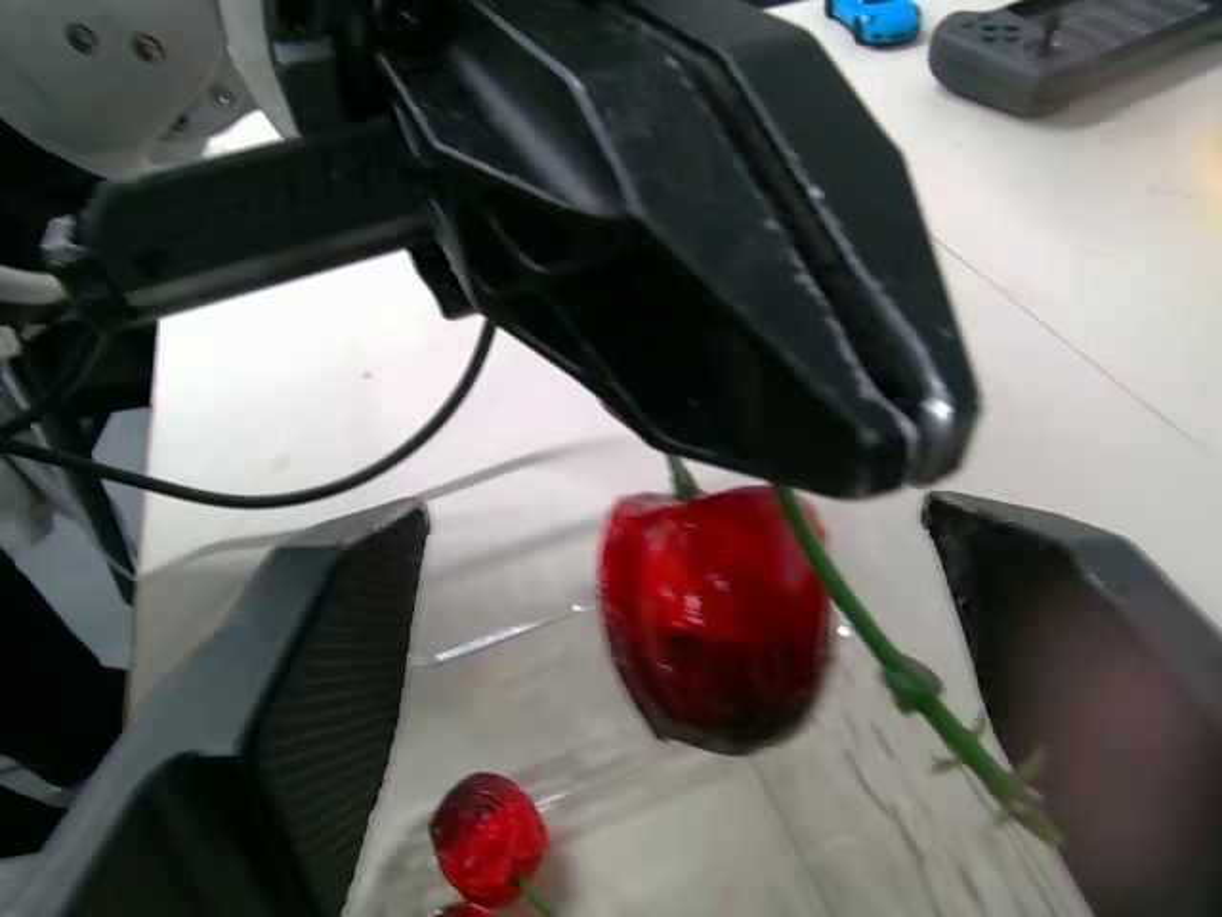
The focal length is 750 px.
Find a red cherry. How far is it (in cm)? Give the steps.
Pixel: (485, 830)
Edge pixels: (447, 879), (530, 797)
Span in the image = sqrt((530 - 447)^2 + (879 - 797)^2) = 117 px
Actual span: about 3.0 cm
Depth = focal length * actual span / span in the image = 750 * 3.0 / 117 = 19.2 cm
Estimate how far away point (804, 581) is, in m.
0.085
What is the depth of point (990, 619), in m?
0.084
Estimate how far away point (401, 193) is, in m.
0.109
